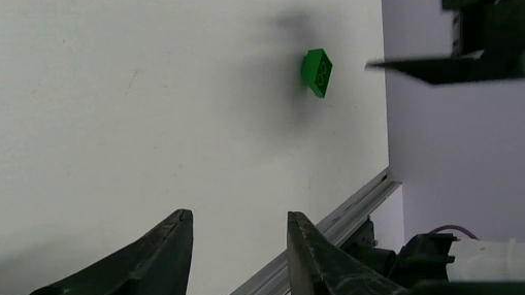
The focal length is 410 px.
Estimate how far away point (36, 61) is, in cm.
22.7
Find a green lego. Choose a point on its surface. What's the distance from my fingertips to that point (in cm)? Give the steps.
Where the fingertips would meet: at (238, 219), depth ≈ 14.9 cm
Green lego: at (317, 66), depth ≈ 46.1 cm
Ahead = object depth − fingertip depth = 46.1 − 14.9 = 31.2 cm
Right of the fingertips ≈ 7.8 cm
Down from the fingertips ≈ -13.9 cm
Total distance = √(ahead² + right² + down²) = √(31.2² + 7.8² + (-13.9)²) = 35.0 cm
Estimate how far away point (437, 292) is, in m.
0.03
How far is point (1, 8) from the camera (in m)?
0.21
